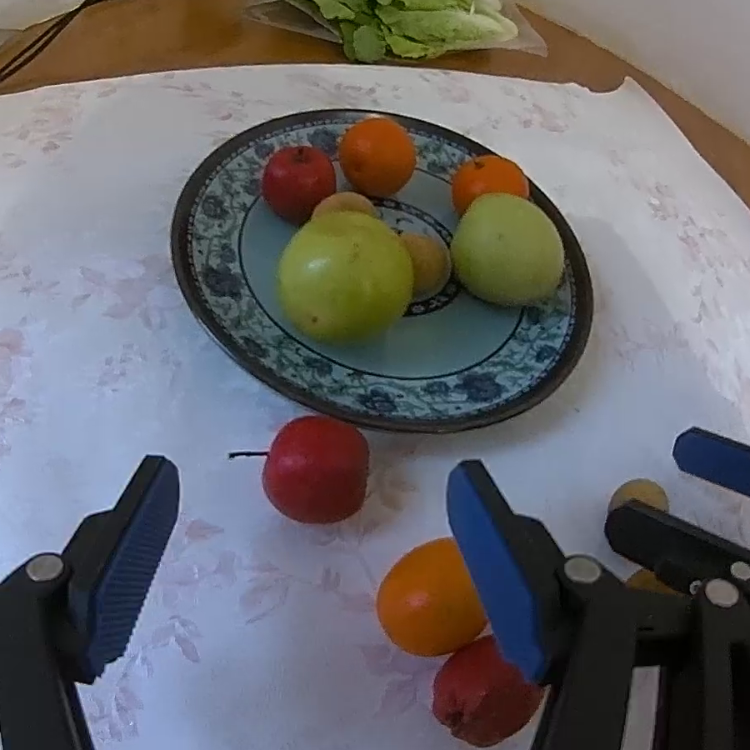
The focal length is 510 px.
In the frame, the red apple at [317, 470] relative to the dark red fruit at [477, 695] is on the left.
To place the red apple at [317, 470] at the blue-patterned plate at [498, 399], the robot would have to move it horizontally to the right in the image.
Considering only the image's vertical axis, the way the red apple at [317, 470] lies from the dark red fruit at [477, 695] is up.
